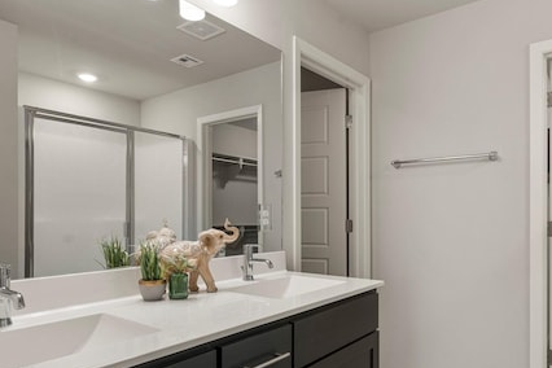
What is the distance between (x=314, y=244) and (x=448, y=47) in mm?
1530

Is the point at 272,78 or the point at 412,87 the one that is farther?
the point at 412,87

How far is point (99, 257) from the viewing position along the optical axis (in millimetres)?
1386

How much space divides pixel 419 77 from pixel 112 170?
1999 mm

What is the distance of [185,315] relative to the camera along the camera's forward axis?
3.75ft

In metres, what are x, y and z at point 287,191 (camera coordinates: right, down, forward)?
(0.06, 0.04, 2.10)

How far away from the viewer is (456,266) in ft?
7.79

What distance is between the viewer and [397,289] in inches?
103

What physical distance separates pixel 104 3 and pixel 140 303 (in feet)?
3.34

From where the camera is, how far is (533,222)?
2108mm

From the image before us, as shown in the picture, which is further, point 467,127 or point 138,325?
point 467,127

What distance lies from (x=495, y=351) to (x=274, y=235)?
1.47m

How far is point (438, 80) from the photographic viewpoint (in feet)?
8.29

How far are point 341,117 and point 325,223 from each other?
74 centimetres

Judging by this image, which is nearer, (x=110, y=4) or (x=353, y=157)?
(x=110, y=4)

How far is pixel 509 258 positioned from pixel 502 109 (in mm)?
849

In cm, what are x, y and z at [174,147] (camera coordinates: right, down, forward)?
(-40, -14, 167)

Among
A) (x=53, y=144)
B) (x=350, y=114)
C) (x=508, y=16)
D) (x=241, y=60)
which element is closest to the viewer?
(x=53, y=144)

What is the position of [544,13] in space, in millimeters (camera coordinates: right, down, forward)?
(1456, -916, 2178)

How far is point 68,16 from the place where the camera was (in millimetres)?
1381

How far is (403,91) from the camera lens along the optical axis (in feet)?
8.79

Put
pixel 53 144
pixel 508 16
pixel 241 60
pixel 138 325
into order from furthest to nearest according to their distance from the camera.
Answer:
pixel 508 16 → pixel 241 60 → pixel 53 144 → pixel 138 325

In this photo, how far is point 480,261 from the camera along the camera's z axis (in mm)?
2295
